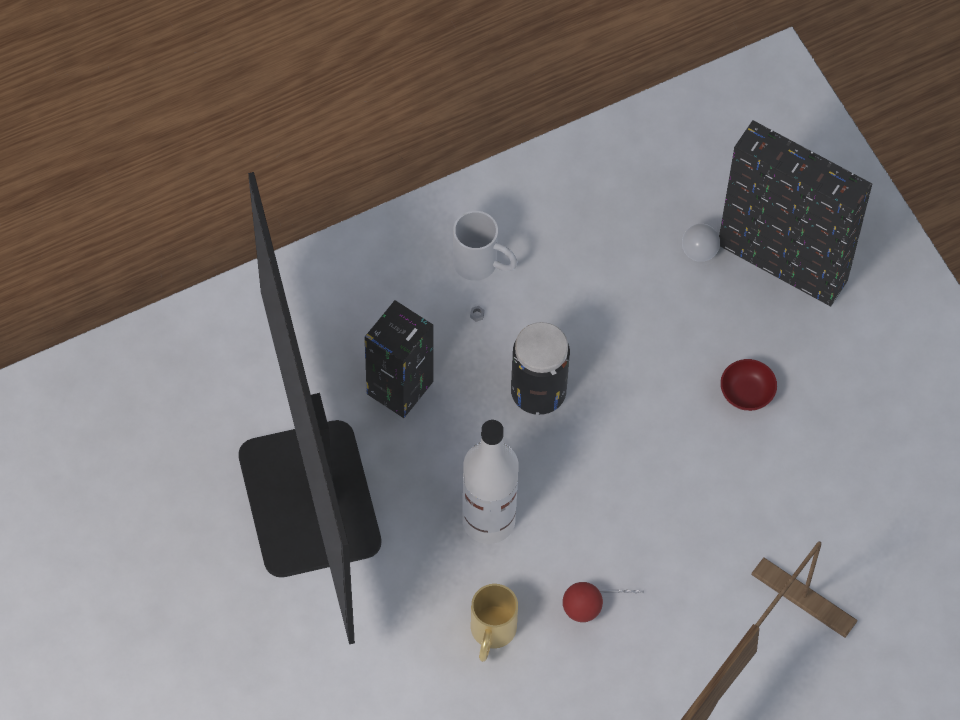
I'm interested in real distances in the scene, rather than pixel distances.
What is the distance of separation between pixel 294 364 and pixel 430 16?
1.596 m

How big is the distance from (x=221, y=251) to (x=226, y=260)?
0.064 ft

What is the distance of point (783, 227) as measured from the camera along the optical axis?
452.1 cm

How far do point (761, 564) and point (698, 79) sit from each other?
0.812 metres

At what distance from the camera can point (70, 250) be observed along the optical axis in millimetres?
5338

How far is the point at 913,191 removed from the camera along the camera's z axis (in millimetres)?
5412

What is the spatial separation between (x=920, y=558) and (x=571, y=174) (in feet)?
2.601

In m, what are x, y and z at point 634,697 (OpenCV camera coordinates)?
(0.215, 0.469, 4.355)

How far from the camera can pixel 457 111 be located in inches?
215.38

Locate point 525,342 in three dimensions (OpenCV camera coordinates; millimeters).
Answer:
(64, -25, 4431)

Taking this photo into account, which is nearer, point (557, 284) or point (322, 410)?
point (322, 410)

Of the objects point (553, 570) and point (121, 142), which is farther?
point (121, 142)

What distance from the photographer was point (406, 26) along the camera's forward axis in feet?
18.200

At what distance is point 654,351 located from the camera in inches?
180.91

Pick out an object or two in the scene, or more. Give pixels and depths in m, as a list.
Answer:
- mug (493, 617): 4.401 m
- bottle (490, 487): 4.285 m

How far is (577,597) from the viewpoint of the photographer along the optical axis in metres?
4.361

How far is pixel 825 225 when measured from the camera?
175.14 inches
